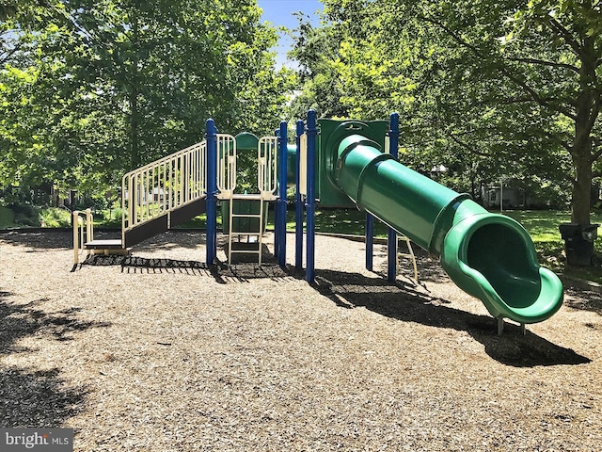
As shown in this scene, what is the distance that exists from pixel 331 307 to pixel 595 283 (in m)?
4.75

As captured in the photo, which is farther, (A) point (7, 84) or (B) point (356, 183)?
(A) point (7, 84)

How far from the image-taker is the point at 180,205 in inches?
415

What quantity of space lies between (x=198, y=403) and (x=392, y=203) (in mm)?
4032

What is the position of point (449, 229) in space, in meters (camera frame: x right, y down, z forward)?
(1.73, 0.04, 6.09)

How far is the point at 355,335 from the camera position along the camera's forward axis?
18.2 ft

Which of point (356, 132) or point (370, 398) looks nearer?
point (370, 398)

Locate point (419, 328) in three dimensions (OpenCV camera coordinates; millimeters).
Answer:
(1354, 1170, 5961)

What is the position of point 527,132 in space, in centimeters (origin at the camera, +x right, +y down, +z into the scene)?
(473, -196, 1088)

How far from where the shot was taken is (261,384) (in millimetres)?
4121

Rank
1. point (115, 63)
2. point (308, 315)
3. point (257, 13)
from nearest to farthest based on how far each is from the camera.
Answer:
1. point (308, 315)
2. point (115, 63)
3. point (257, 13)

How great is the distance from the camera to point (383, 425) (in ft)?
11.3

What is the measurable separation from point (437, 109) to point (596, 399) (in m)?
9.02

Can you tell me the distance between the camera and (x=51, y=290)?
752 cm

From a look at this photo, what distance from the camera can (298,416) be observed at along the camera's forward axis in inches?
140

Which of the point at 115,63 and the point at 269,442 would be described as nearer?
the point at 269,442

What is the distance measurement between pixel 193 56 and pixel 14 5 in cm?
886

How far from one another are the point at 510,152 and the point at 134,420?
34.8 feet

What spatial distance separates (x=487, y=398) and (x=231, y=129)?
15463 mm

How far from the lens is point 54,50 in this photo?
16562 millimetres

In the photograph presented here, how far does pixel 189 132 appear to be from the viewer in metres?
18.0

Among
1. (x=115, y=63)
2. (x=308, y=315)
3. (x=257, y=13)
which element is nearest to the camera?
(x=308, y=315)

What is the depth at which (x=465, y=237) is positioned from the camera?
5598 millimetres
